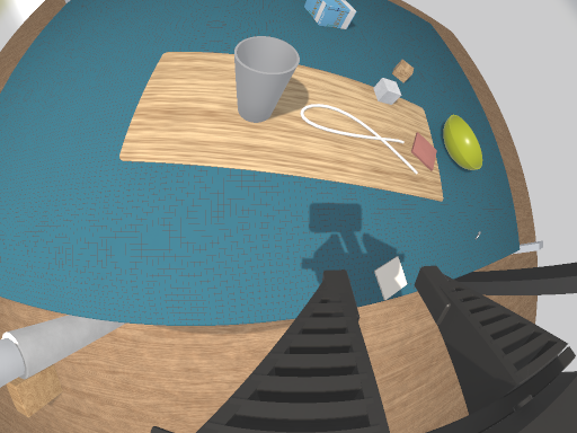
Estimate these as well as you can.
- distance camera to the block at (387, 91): 36.9 cm.
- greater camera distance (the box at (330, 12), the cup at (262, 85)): The box.
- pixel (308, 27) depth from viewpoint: 41.3 cm.
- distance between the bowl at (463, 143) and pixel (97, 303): 82.6 cm.
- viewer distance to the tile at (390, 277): 32.5 cm.
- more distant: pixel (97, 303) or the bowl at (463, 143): The bowl at (463, 143).
